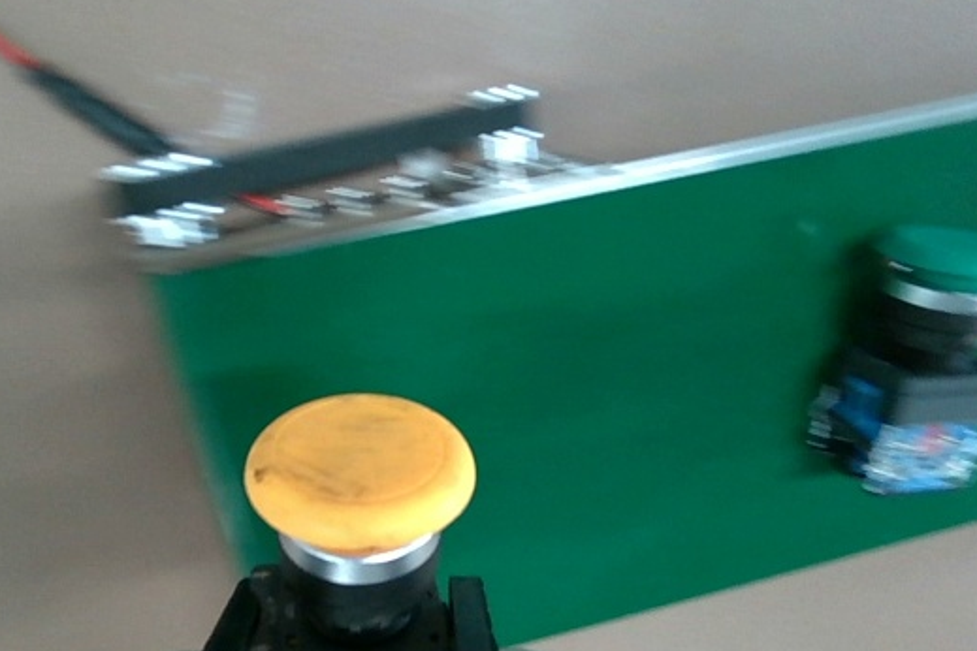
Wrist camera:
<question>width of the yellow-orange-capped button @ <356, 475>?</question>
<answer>1.5 inches.</answer>
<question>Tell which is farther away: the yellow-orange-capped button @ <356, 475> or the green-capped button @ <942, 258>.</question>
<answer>The green-capped button.</answer>
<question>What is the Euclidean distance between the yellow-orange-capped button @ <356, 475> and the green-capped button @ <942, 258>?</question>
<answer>7.5 inches.</answer>
